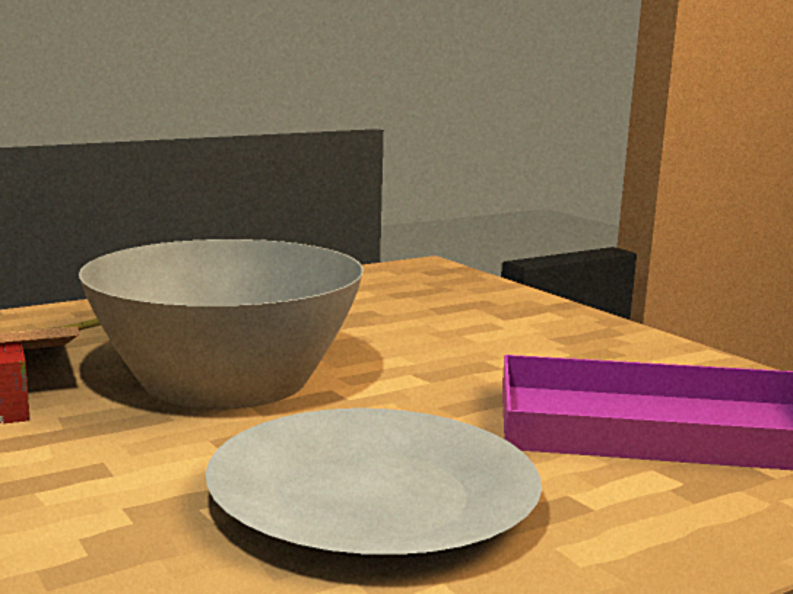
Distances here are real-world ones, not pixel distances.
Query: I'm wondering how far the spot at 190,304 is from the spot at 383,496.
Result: approx. 39 centimeters
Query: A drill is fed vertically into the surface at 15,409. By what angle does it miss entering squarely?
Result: approx. 90°
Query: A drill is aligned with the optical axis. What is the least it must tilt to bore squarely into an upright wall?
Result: approx. 15°
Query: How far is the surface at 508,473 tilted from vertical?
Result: approx. 69°
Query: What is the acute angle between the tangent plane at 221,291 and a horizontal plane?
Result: approx. 64°
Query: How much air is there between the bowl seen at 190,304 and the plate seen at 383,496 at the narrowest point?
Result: approx. 6 centimeters
